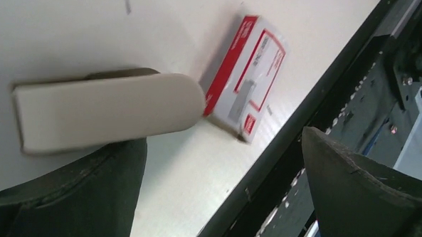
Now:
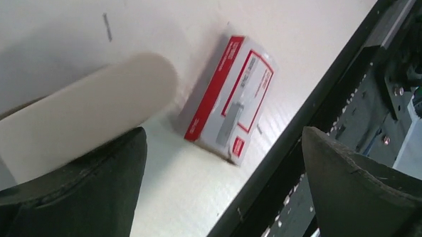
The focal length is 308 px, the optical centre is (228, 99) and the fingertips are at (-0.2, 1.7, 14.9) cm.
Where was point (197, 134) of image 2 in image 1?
[210, 110]
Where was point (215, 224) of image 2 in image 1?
[223, 202]
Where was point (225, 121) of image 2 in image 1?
[238, 98]
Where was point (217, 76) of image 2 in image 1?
[230, 54]
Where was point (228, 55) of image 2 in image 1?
[242, 34]
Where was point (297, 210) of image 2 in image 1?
[305, 192]
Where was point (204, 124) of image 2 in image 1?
[217, 100]
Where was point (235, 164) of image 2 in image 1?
[245, 141]
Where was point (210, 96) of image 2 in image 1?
[223, 73]
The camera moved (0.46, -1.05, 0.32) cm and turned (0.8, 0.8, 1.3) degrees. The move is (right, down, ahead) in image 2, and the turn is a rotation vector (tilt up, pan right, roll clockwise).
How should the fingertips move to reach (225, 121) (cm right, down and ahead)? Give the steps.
In image 1: (238, 98)
Lens distortion: small
With the camera's turn undone = (238, 98) rotated by (-0.8, -0.8, -1.3) degrees = (234, 102)
Shift in y = 102 - 121 = -19 px
Pixels from centre = 102 - 99 = 3 px
Depth = (focal length * move down - pixels from centre * move ahead) / shift = (308 * (-1.05) - 3 * 0.32) / (-19) = (-323.4 - 0.96) / (-19) = -324.36 / (-19) = 17.1 cm
Right of the camera = (x - centre x) * depth / focal length = (225 - 228) * 17.1 / 308 = -0.2 cm
Down from the camera = (y - centre y) * depth / focal length = (121 - 99) * 17.1 / 308 = 1.2 cm
From the fingertips = (right, down, depth) - fingertips = (-0.2, 1.2, 17.1) - (-0.2, 1.7, 14.9) = (0.0, -0.5, 2.2) cm
Would closing now pinch that exact spot? no
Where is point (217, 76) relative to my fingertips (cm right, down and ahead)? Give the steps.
In image 1: (230, 54)
Lens distortion: small
With the camera's turn undone = (230, 54) rotated by (-0.8, -0.8, -1.3) degrees = (225, 58)
Shift in y = 58 - 76 = -18 px
Pixels from centre = 58 - 99 = -41 px
Depth = (focal length * move down - pixels from centre * move ahead) / shift = (308 * (-1.05) - (-41) * 0.32) / (-18) = (-323.4 - (-13.12)) / (-18) = -310.28 / (-18) = 17.2 cm
Right of the camera = (x - centre x) * depth / focal length = (217 - 228) * 17.2 / 308 = -0.6 cm
Down from the camera = (y - centre y) * depth / focal length = (76 - 99) * 17.2 / 308 = -1.3 cm
From the fingertips = (right, down, depth) - fingertips = (-0.6, -1.3, 17.2) - (-0.2, 1.7, 14.9) = (-0.4, -3.0, 2.3) cm
Would closing now pinch that exact spot? no
